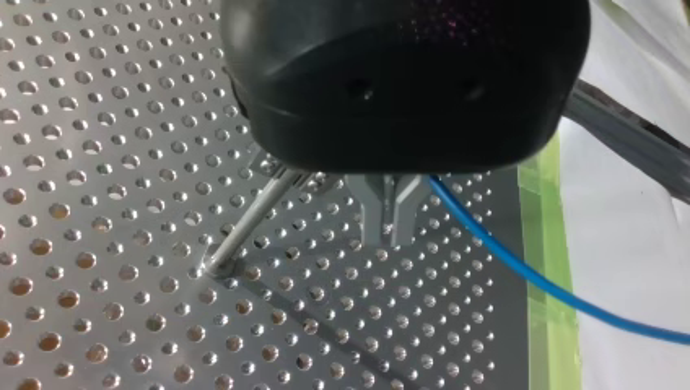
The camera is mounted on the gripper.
(1) Tell me the distance between the camera and the surface at (218, 195). Answer in millimeters.
Solution: About 287 mm.
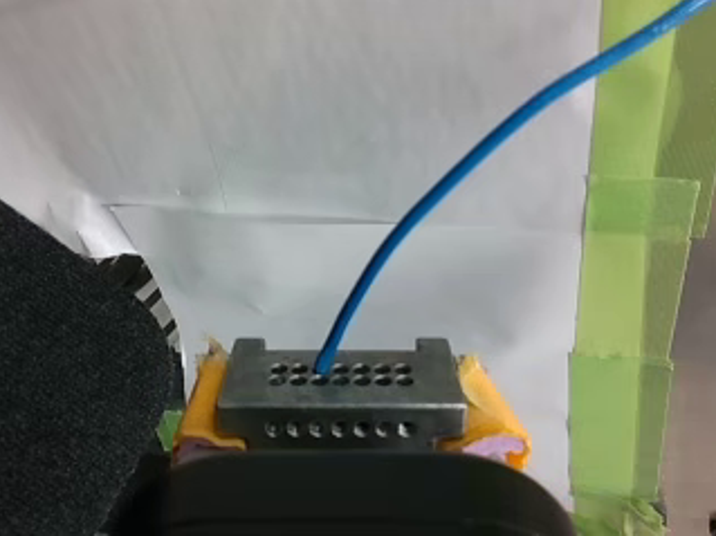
(2) Tell me the distance between the camera and the surface at (301, 171). Answer in millimeters.
Solution: About 330 mm.
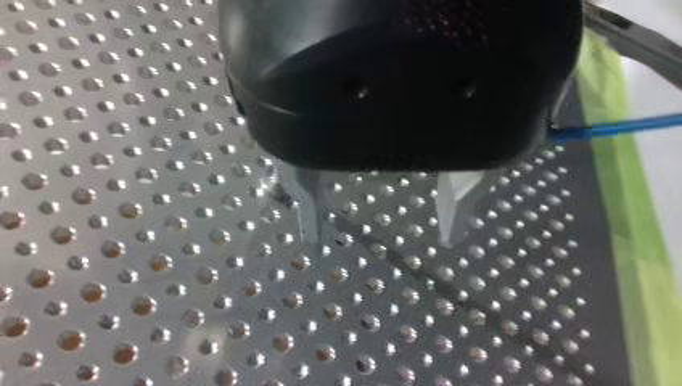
(3) Tell me the distance between the camera and the surface at (584, 34). Answer in millimeters.
Solution: About 453 mm.
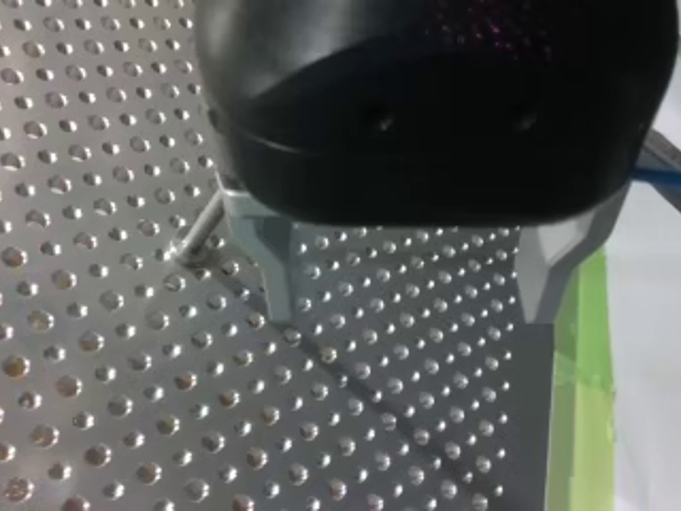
(4) Tell me the distance between the camera and the surface at (32, 171). Answer in millimeters.
Solution: About 284 mm.
